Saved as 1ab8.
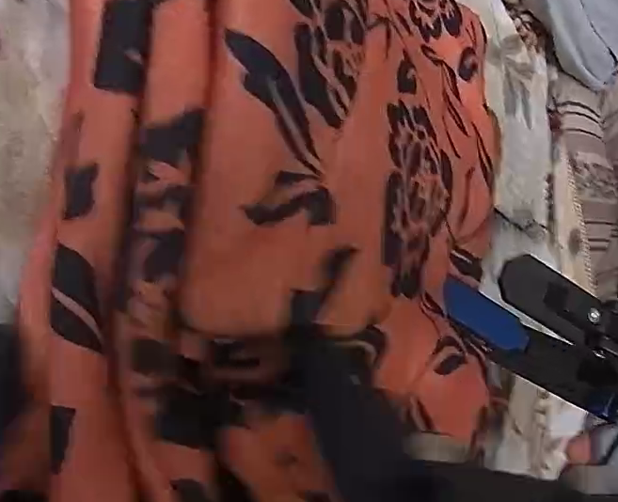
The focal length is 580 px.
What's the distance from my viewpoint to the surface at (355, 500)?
8.3 cm
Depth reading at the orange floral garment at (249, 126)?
11.5 cm
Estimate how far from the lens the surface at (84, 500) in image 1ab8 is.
9.3 cm
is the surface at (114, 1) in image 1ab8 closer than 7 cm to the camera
no
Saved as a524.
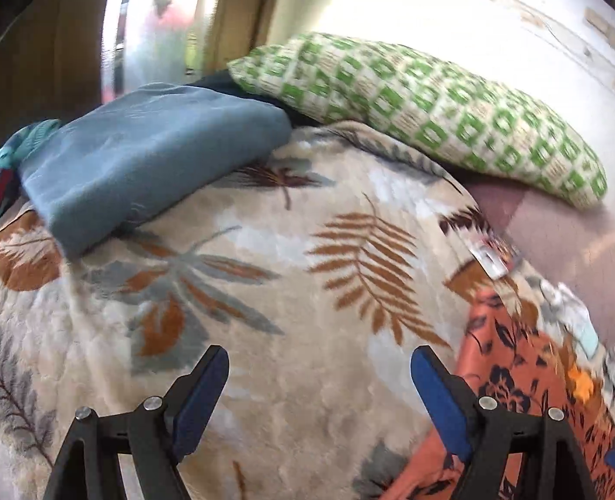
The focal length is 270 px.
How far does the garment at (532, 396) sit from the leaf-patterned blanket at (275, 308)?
26.4 cm
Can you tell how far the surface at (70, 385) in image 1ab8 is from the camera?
9.6 cm
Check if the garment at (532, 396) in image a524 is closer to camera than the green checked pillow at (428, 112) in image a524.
yes
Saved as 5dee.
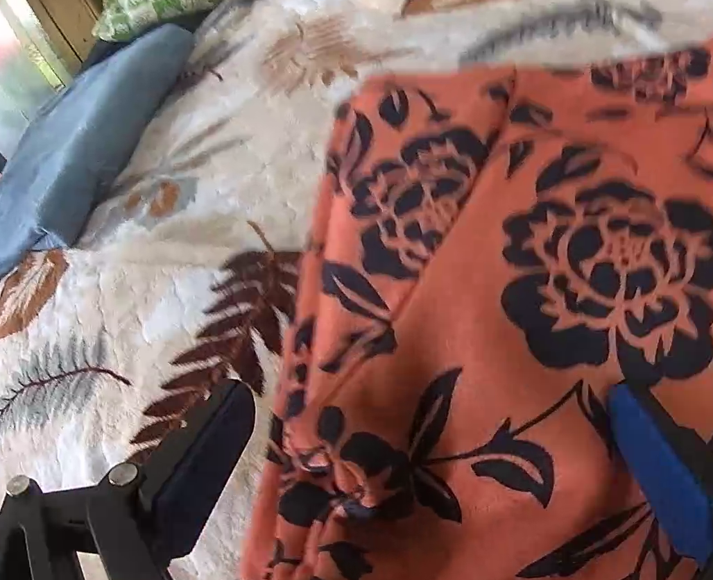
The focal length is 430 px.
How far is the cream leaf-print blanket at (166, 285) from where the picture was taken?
23.4 cm
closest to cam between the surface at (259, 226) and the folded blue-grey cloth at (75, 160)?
the surface at (259, 226)
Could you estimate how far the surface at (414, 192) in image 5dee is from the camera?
14.8 cm
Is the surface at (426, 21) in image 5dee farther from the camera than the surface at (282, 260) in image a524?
yes
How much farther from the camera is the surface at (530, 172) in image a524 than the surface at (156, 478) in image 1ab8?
17.7 cm
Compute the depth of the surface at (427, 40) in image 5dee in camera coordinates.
29.2 cm
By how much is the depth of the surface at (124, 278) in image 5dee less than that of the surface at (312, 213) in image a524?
4.3 cm
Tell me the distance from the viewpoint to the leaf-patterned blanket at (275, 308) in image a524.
20.0 cm
